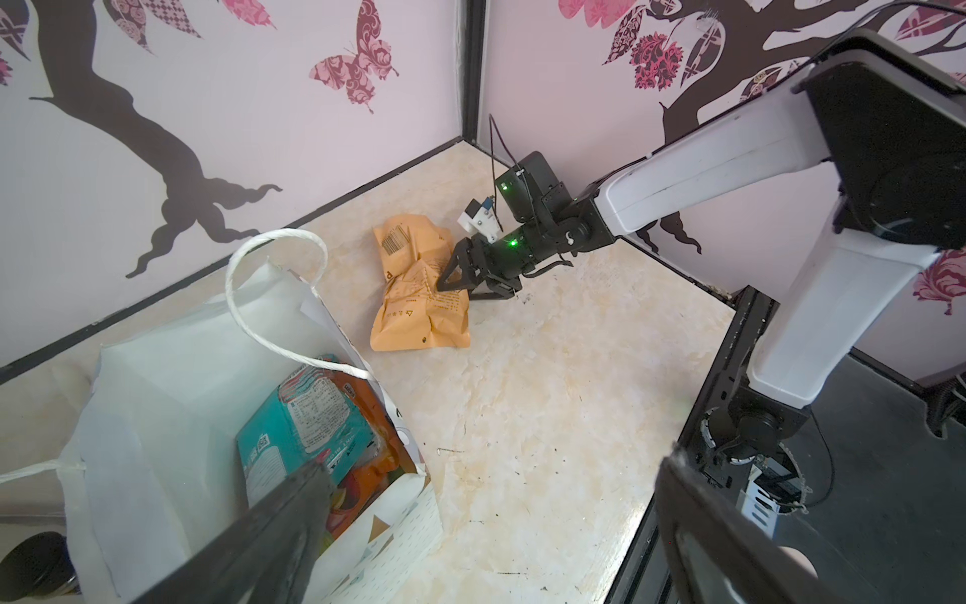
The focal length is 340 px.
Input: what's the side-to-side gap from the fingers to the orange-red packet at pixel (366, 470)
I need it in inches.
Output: left: 4.0 in
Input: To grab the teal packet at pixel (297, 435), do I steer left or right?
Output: left
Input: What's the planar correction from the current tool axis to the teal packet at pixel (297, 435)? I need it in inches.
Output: left: 7.0 in, down: 6.7 in
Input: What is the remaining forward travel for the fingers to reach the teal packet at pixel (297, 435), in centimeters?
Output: around 16.6 cm
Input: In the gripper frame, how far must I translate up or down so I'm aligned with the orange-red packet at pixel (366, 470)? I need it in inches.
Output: down: 6.9 in
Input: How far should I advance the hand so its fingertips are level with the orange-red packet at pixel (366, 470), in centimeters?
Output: around 13.3 cm
